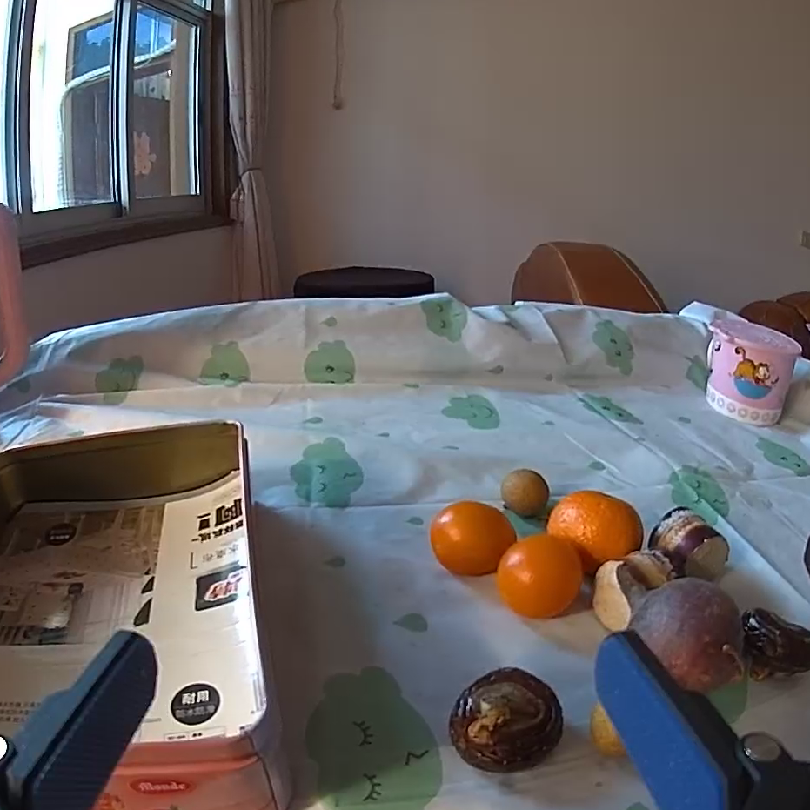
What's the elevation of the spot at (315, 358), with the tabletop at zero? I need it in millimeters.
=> 19 mm
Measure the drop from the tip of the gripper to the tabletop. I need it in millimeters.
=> 59 mm
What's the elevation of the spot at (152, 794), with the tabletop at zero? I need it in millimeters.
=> 25 mm
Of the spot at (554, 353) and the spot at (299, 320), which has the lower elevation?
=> the spot at (554, 353)
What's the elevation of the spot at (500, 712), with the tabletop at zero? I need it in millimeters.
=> 22 mm
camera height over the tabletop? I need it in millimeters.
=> 155 mm
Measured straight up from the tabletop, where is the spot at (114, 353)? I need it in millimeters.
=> 34 mm
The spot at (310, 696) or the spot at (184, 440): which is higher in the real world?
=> the spot at (184, 440)
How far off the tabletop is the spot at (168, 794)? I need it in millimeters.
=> 25 mm
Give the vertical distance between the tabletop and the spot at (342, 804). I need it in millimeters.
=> 0 mm
